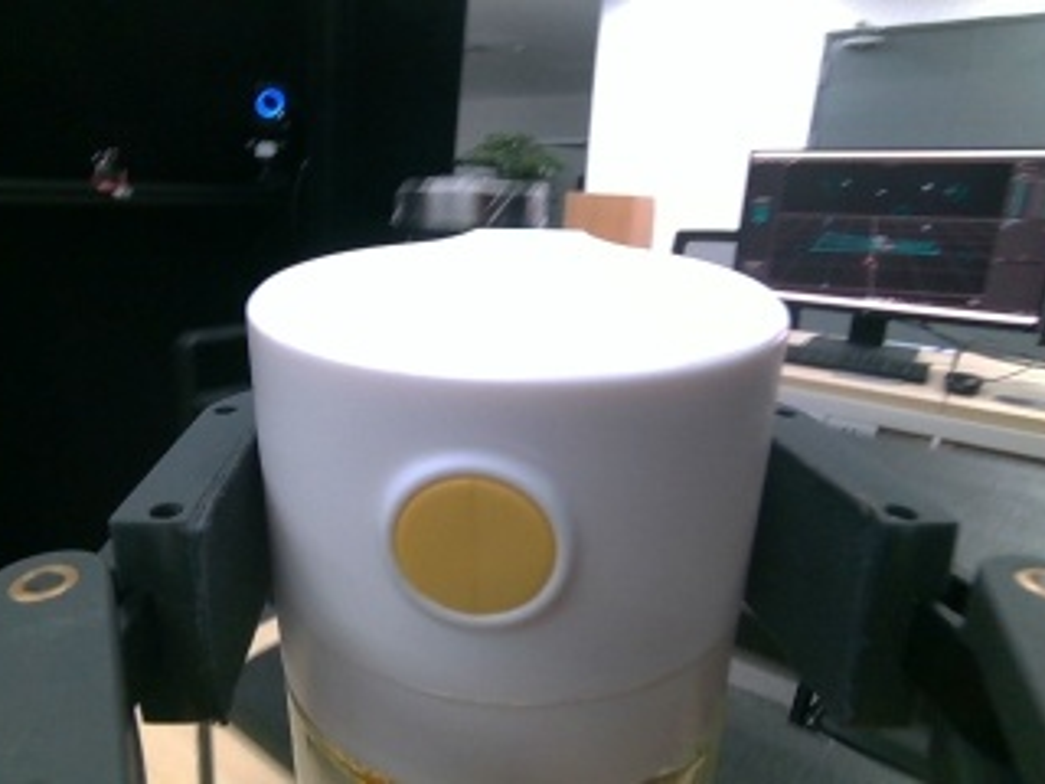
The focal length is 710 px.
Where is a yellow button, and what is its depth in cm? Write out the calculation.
Position in the image: (475, 547)
Edges: (393, 545), (556, 545)
Size in the image = 556 - 393 = 163 px
Real size: about 1.6 cm
Distance = focal length * real size / size in the image = 710 * 1.6 / 163 = 7.0 cm
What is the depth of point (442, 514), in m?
0.07
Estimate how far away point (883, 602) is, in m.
0.07
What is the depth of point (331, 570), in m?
0.08
